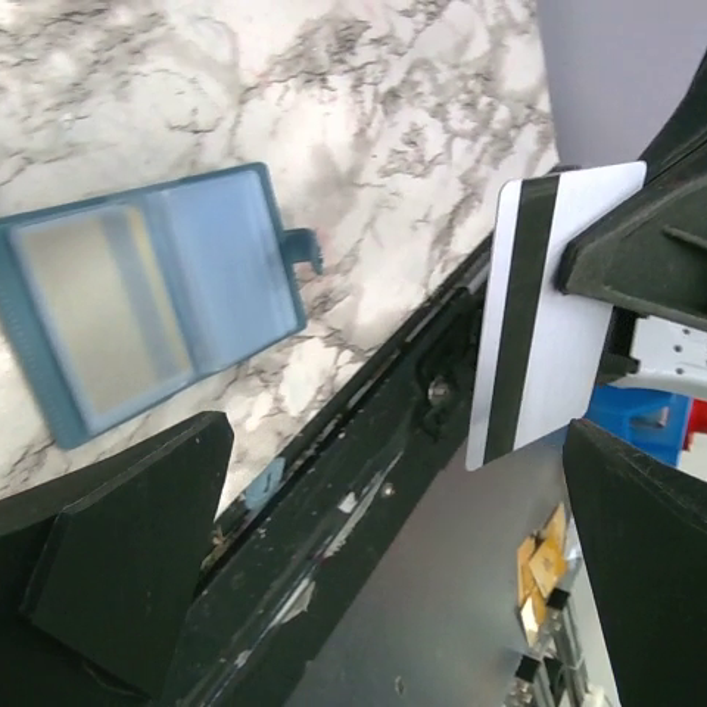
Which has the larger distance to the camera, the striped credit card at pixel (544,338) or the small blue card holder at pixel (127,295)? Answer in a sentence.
Between the small blue card holder at pixel (127,295) and the striped credit card at pixel (544,338), the one that lies farther from the camera is the small blue card holder.

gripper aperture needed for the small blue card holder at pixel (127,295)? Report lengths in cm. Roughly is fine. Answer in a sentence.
To fit around the small blue card holder at pixel (127,295), the fingers should spread 10 cm.

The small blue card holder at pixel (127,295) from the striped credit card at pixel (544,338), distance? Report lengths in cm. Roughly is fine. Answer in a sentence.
The direct distance between the small blue card holder at pixel (127,295) and the striped credit card at pixel (544,338) works out to 21 cm.

